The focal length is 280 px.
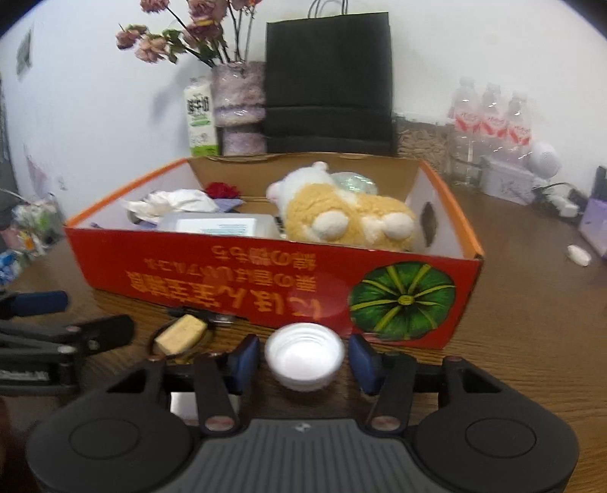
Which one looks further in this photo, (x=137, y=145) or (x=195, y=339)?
(x=137, y=145)

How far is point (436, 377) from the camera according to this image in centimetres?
8.6

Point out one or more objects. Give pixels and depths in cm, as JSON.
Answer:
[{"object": "flat pack", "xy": [224, 225], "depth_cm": 17.5}, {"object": "white cap", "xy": [304, 354], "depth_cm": 13.5}, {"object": "red box", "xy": [265, 281], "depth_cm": 16.1}, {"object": "tissue", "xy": [170, 203], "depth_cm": 25.9}, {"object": "small wooden block", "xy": [180, 334], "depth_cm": 17.0}, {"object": "table", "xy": [531, 341], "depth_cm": 16.1}]

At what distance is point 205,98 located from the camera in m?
0.547

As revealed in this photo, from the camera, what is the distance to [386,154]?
48.3 cm

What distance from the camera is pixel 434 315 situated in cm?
14.7

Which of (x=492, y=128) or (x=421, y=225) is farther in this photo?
(x=492, y=128)

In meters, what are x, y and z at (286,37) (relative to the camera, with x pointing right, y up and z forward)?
(-0.035, 0.468, 0.411)

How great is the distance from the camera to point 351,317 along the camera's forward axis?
0.534 feet

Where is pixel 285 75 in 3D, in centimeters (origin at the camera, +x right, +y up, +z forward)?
(-3.7, 39.5, 46.0)

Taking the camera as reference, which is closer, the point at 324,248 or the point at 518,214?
the point at 324,248

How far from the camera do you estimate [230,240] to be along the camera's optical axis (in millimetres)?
149

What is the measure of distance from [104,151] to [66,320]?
1.049 meters

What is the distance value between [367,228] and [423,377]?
0.128 meters

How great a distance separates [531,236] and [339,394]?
359 millimetres

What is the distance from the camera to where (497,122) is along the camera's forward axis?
0.415m

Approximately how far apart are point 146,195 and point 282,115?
0.345 m

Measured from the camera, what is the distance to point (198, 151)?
2.051ft
